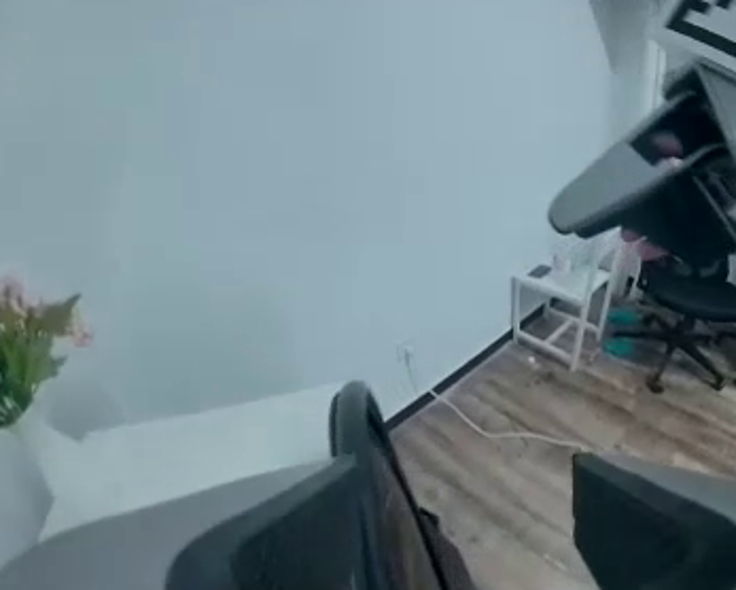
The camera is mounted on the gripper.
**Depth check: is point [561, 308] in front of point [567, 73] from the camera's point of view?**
No.

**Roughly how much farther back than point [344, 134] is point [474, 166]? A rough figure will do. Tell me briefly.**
283 mm.

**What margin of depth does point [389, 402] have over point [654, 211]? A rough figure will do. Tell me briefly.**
Just about 1160 mm.

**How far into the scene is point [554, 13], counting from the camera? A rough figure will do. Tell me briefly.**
Its depth is about 1046 mm.

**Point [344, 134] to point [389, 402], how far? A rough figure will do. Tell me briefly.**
~993 mm

